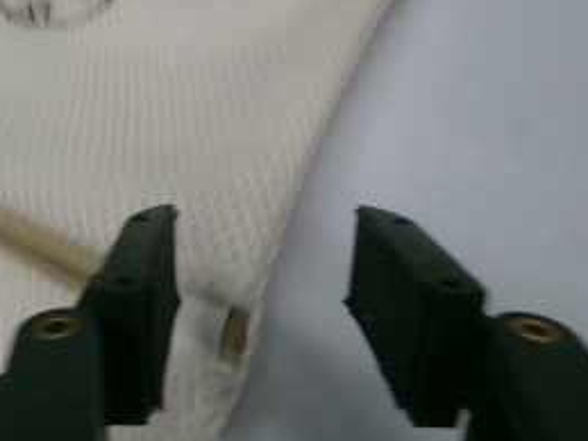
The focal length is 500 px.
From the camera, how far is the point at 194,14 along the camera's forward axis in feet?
0.646

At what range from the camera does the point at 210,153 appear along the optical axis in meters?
0.152

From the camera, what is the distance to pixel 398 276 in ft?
0.268

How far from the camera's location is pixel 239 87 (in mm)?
172

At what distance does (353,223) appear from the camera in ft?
0.474

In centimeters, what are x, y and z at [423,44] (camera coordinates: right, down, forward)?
(4.5, -6.3, 18.6)

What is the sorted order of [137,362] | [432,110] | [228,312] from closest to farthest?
[137,362]
[228,312]
[432,110]

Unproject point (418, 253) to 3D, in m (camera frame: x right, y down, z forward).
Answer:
(0.020, 0.005, 0.083)

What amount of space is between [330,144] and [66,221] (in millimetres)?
86

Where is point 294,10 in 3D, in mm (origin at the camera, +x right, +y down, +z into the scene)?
(-1, -81, 193)

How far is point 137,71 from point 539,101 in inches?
5.45

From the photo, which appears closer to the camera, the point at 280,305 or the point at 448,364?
the point at 448,364

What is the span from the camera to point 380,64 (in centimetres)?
18.0

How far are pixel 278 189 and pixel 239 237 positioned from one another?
0.051 ft

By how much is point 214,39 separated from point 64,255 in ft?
0.338

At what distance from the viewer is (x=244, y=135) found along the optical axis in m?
0.152

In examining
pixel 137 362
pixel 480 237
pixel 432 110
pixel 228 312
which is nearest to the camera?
pixel 137 362

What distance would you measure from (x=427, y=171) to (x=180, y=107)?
8.4 cm

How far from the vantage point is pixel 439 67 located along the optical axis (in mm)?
179

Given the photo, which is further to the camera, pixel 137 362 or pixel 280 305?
pixel 280 305

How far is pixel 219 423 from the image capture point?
98 mm

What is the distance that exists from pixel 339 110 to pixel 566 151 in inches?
2.69

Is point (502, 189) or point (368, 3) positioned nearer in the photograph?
point (502, 189)
